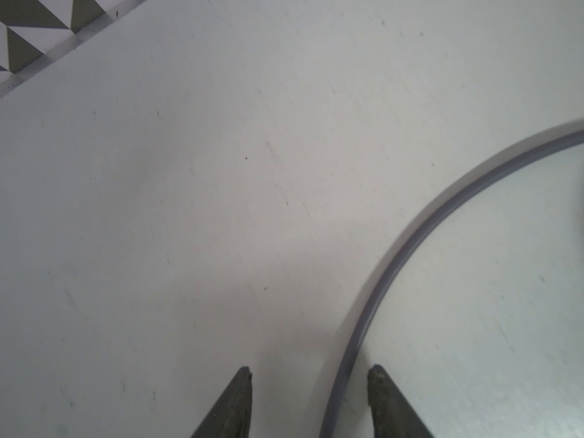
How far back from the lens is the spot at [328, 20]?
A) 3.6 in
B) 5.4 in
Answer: B
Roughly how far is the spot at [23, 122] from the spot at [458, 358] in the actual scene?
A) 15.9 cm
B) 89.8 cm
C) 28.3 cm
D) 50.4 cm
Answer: C
